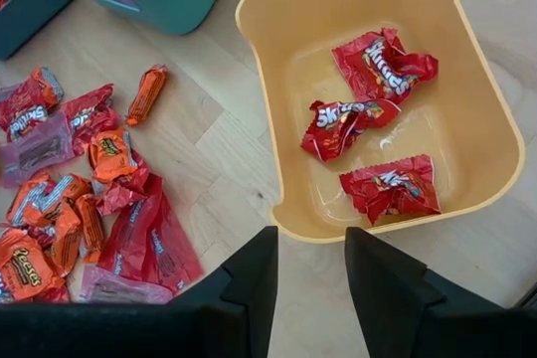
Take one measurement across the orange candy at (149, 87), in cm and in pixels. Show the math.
Actual span: about 7.2 cm
Opposite edges: (131, 125), (161, 65)
Span in pixels = sqrt((161 - 131)^2 + (125 - 65)^2) = 67 px
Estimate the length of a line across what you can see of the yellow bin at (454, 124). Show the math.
Actual span: about 14.6 cm
Opposite edges: (269, 124), (496, 84)
Span in pixels = sqrt((496 - 269)^2 + (124 - 84)^2) = 230 px
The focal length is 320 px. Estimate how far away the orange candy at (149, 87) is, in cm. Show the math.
Depth = focal length * actual span / span in pixels = 320 * 7.2 / 67 = 34.4 cm
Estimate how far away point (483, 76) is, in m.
0.180
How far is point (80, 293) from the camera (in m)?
0.322
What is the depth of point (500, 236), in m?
0.225
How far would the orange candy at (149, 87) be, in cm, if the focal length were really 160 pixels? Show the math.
Depth = focal length * actual span / span in pixels = 160 * 7.2 / 67 = 17.2 cm
